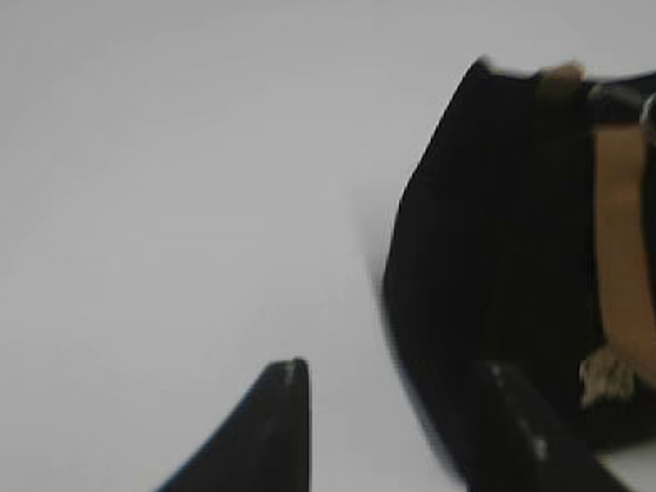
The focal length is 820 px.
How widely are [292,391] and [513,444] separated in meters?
0.029

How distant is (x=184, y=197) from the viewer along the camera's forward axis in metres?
0.519

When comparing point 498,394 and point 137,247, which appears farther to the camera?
point 137,247

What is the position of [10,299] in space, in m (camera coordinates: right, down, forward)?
(-0.169, 0.028, 0.455)

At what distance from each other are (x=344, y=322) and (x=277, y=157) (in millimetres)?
154

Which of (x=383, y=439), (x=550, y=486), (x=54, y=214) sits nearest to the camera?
(x=550, y=486)

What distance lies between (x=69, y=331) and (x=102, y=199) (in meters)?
0.106

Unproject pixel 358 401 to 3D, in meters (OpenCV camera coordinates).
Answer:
(0.015, 0.077, 0.410)

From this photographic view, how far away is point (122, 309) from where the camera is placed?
0.449m

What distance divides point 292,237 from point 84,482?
0.181 m

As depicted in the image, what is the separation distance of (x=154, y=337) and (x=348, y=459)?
12.1cm

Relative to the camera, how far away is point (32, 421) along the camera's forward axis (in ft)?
1.315

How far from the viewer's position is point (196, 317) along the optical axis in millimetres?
446

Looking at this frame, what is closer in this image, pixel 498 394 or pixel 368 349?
pixel 498 394

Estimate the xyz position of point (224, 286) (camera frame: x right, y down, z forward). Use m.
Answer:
(-0.057, 0.022, 0.463)

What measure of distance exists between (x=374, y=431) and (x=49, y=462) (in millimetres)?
148

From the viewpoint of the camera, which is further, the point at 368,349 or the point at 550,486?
the point at 368,349

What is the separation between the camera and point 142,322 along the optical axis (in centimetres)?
44.2

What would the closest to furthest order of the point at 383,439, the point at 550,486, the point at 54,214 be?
the point at 550,486
the point at 383,439
the point at 54,214

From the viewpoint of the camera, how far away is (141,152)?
0.551m

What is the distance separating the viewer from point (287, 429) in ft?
0.346

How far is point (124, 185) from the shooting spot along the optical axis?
0.526 meters

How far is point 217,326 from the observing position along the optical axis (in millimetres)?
441
